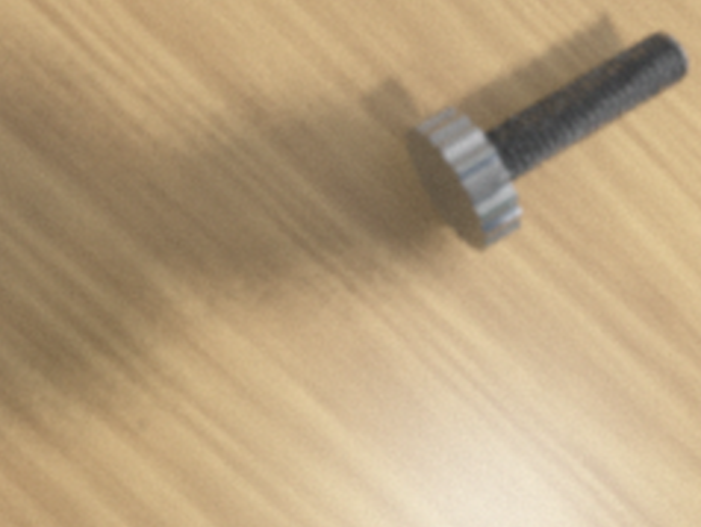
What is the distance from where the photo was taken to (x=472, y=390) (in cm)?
19.4

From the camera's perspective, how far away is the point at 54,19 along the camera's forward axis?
176 millimetres

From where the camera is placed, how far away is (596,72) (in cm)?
18.0

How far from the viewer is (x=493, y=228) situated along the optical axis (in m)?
0.168

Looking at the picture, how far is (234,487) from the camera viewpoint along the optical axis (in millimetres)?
186

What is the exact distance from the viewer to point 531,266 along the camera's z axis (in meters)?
0.195

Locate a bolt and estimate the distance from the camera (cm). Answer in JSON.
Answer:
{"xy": [531, 136], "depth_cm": 17.3}

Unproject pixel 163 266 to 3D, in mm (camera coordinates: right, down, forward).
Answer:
(-38, 1, 182)

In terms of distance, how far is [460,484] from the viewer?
0.194m

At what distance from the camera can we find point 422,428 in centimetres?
19.2

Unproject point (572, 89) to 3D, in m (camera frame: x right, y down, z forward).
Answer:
(0.044, -0.035, 0.177)
